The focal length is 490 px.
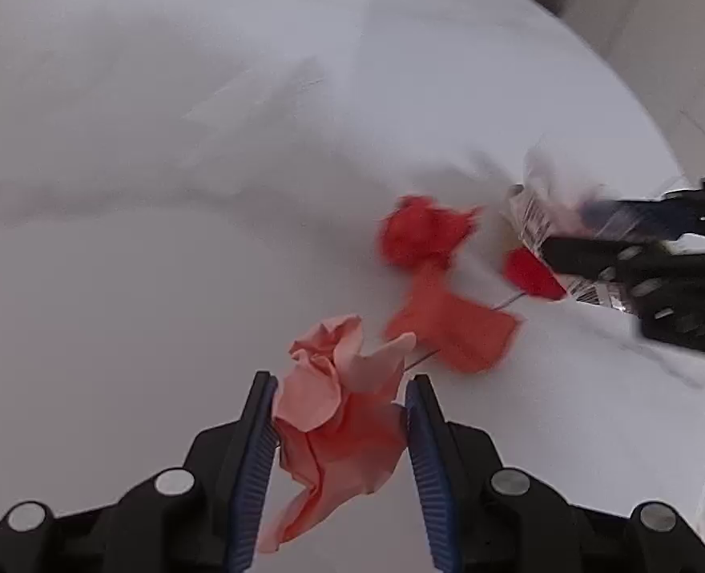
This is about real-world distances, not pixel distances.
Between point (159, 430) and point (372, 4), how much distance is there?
54.6 centimetres

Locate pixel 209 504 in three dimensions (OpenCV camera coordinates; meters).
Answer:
(-0.023, 0.036, 0.073)

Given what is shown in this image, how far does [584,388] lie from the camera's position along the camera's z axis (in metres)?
0.309

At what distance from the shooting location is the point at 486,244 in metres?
0.360

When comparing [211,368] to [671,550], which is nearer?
[671,550]

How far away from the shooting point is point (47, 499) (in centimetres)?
20.8

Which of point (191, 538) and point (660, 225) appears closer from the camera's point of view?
point (191, 538)

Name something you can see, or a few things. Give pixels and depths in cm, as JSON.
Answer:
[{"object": "crumpled pink paper", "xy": [341, 419], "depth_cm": 10.2}, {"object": "round white table", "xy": [29, 251], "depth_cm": 28.4}, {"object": "red crumpled ball", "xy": [421, 235], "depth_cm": 30.4}, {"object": "orange paper", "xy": [453, 327], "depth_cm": 28.9}]

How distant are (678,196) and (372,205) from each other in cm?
22.0

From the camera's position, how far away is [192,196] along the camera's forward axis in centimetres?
33.3

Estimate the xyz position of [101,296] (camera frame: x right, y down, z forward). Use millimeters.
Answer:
(-156, 7, 279)

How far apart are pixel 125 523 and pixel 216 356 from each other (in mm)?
218

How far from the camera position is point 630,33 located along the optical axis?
1.552 metres

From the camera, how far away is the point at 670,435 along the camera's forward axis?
301 millimetres

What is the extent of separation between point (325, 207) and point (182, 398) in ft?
0.554

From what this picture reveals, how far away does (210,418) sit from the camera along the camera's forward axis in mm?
255

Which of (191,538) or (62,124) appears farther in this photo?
(62,124)

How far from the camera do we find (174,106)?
1.254 ft
